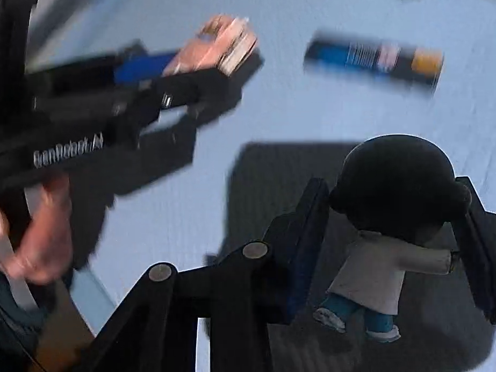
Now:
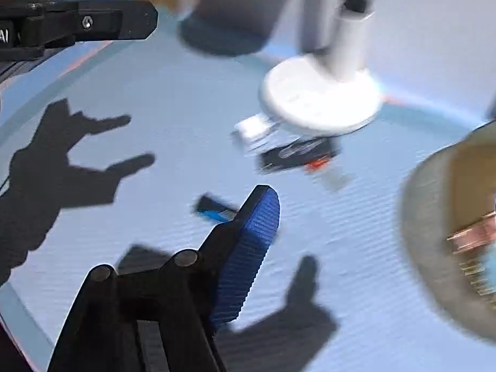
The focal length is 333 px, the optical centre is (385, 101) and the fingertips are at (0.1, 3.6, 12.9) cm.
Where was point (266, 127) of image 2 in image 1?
out of view
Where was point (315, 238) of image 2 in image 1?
out of view
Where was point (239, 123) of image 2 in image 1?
out of view
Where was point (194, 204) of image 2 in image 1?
[306, 55]
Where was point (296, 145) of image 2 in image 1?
out of view
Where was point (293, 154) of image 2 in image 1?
out of view
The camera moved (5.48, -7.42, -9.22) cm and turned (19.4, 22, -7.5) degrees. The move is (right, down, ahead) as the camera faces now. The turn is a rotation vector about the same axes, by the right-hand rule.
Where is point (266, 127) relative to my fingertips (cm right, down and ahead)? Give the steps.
Match in image 1: out of view, so can't triangulate
Depth: about 34.7 cm
Right of the camera: about -12.9 cm
Down from the camera: about 2.8 cm
Offset = (right, down, depth) - fingertips = (-12.9, 2.8, 34.7) - (0.1, 3.6, 12.9) = (-13.0, -0.8, 21.8) cm
Is that point where the fingertips would close? no
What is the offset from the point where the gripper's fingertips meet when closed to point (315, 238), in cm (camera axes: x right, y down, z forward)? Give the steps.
Match in image 1: out of view, so can't triangulate
Depth: about 28.6 cm
Right of the camera: about -6.4 cm
Down from the camera: about 12.7 cm
Offset = (right, down, depth) - fingertips = (-6.4, 12.7, 28.6) - (0.1, 3.6, 12.9) = (-6.5, 9.1, 15.7) cm
Is that point where the fingertips would close? no
